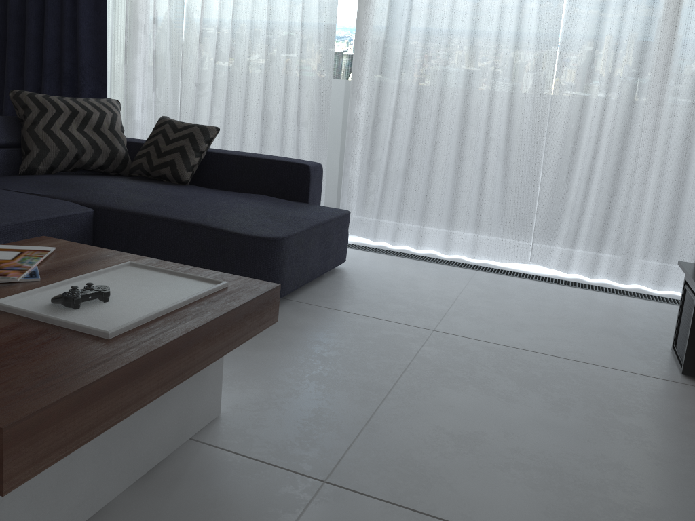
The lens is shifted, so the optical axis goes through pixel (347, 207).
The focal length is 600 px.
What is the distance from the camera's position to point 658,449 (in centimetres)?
155

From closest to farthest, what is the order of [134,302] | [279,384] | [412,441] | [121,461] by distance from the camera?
[121,461]
[134,302]
[412,441]
[279,384]

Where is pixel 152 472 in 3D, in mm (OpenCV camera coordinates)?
(-415, 564, 1274)

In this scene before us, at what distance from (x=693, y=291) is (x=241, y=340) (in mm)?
1582

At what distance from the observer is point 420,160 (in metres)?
3.52

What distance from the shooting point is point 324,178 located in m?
3.79

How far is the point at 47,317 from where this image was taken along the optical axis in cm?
115

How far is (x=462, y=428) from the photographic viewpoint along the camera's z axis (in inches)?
61.9

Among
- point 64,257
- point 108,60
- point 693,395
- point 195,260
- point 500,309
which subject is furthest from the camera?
point 108,60

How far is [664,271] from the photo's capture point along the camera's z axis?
308cm

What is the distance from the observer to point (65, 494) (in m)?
1.05

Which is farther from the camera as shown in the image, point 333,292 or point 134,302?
point 333,292

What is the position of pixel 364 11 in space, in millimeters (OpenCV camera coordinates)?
(97, -1149, 3515)

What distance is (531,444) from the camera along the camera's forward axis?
1.52 m

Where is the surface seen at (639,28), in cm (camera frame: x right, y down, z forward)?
(147, -90, 302)

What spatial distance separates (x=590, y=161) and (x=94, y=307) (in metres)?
2.68

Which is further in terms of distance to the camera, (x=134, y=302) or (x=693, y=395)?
(x=693, y=395)

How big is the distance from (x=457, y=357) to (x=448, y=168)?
1.64 m

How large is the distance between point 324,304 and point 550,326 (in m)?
0.92

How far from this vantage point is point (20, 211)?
90.0 inches

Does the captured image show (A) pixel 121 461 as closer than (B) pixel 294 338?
Yes

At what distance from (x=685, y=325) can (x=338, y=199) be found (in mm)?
2217

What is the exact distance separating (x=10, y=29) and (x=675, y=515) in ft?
16.0
